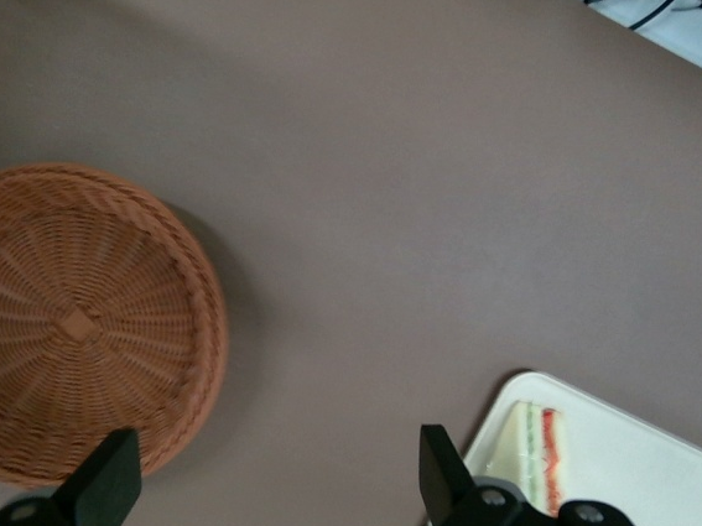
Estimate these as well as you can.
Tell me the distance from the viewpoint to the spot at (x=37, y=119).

447 millimeters

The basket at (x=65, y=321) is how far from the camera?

446 millimeters

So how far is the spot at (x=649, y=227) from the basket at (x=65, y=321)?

573 millimeters

